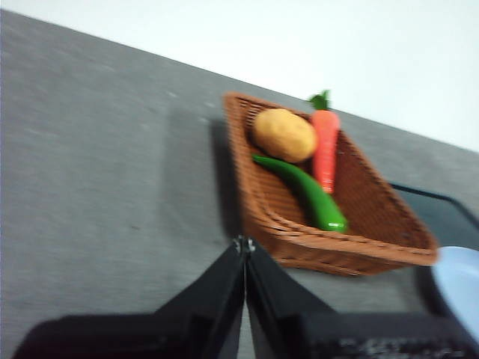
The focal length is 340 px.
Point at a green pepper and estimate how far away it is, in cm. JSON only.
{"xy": [307, 193], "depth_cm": 37.9}
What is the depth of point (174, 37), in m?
0.702
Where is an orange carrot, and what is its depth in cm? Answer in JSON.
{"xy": [325, 147], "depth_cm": 46.0}
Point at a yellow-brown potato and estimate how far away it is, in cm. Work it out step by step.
Location: (283, 134)
Edge pixels: (253, 120), (314, 150)
Apparent span = √((314 − 253)² + (150 − 120)²) = 68 px
Physical span ≈ 9.3 cm
Distance from the camera = focal length × physical span / apparent span = 340 × 9.3 / 68 = 46.5 cm
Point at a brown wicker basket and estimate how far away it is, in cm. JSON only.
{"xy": [374, 247], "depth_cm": 27.8}
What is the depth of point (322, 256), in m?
0.294
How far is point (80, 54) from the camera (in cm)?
56.7
